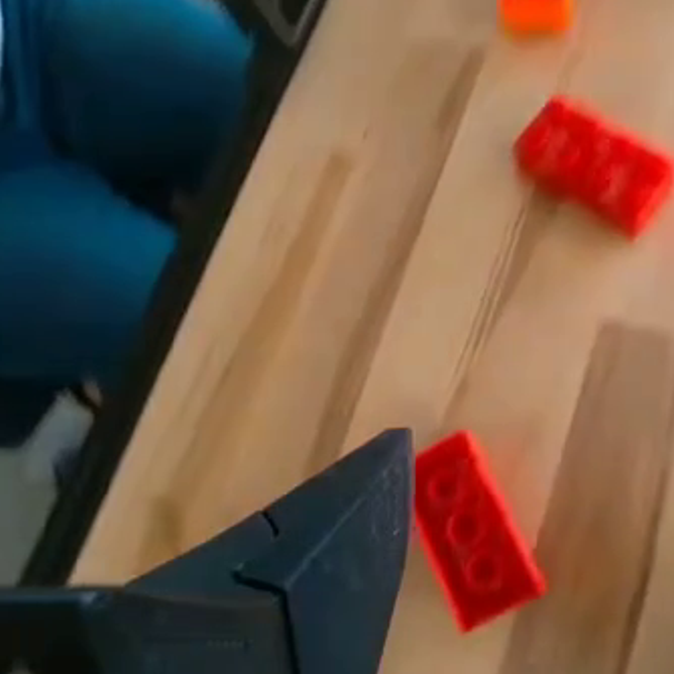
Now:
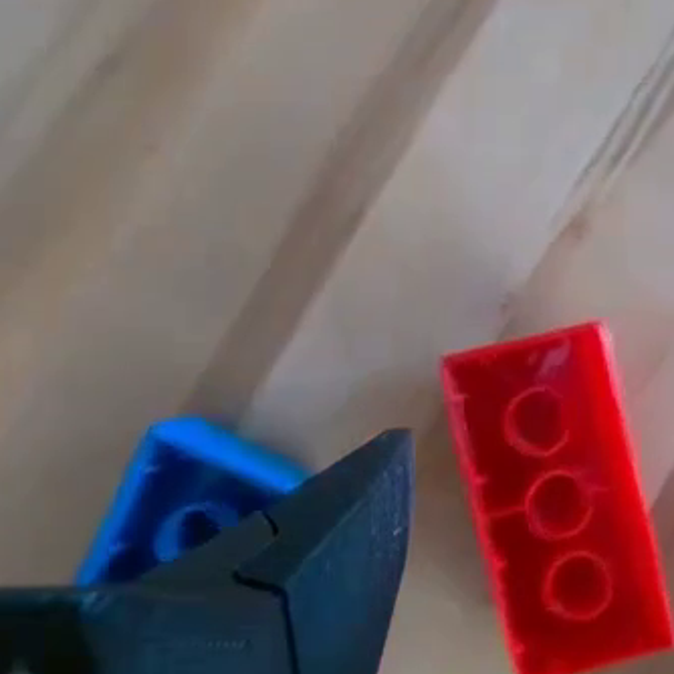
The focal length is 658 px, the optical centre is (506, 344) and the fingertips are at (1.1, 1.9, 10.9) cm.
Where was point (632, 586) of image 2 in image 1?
[512, 566]
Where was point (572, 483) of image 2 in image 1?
[470, 518]
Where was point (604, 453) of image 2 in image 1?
[482, 498]
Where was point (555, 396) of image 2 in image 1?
[452, 473]
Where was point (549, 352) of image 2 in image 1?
[445, 452]
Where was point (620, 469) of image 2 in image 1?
[492, 504]
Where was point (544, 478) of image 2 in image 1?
[454, 517]
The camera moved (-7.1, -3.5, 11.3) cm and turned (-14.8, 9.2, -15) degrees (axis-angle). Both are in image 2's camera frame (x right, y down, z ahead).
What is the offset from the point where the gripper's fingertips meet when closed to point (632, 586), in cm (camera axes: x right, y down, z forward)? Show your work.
Same point in image 1: (512, 566)
Lens distortion: small
With the camera's turn undone = (512, 566) rotated by (14.8, -9.2, 15) degrees = (374, 373)
Parallax in x = 374 - 632 = -258 px
Pixels from centre = 374 - 506 = -132 px
Depth = (focal length * move right - pixels from centre * move ahead) / parallax = (658 * (-7.1) - (-132) * 11.3) / (-258) = (-4671.8 - (-1491.6)) / (-258) = -3180.2 / (-258) = 12.3 cm
Right of the camera = (x - centre x) * depth / focal length = (632 - 506) * 12.3 / 658 = 2.4 cm
Down from the camera = (y - centre y) * depth / focal length = (586 - 344) * 12.3 / 658 = 4.5 cm
From the fingertips = (right, down, depth) - fingertips = (2.4, 4.5, 12.3) - (1.1, 1.9, 10.9) = (1.3, 2.6, 1.4) cm
Between the fingers? no
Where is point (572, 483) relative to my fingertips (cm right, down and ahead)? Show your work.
Same point in image 1: (470, 518)
Lens distortion: small
With the camera's turn undone = (470, 518) rotated by (14.8, -9.2, 15) degrees = (344, 319)
Parallax in x = 344 - 572 = -228 px
Pixels from centre = 344 - 506 = -162 px
Depth = (focal length * move right - pixels from centre * move ahead) / parallax = (658 * (-7.1) - (-162) * 11.3) / (-228) = (-4671.8 - (-1830.6)) / (-228) = -2841.2 / (-228) = 12.5 cm
Right of the camera = (x - centre x) * depth / focal length = (572 - 506) * 12.5 / 658 = 1.3 cm
Down from the camera = (y - centre y) * depth / focal length = (483 - 344) * 12.5 / 658 = 2.6 cm
From the fingertips = (right, down, depth) - fingertips = (1.3, 2.6, 12.5) - (1.1, 1.9, 10.9) = (0.2, 0.7, 1.6) cm
Between the fingers? maybe
